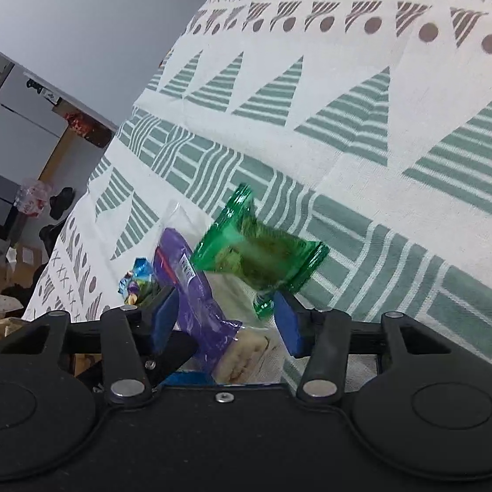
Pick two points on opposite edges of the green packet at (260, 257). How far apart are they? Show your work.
True size ≈ 5.7 cm
Edges: (214, 222), (301, 287)
Size in pixels = sqrt((301 - 214)^2 + (287 - 222)^2) = 109 px
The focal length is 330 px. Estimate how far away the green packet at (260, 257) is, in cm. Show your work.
Distance = focal length * true size / size in pixels = 330 * 5.7 / 109 = 17.3 cm
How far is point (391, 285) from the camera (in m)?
0.130
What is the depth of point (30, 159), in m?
2.175
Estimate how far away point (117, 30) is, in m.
1.131
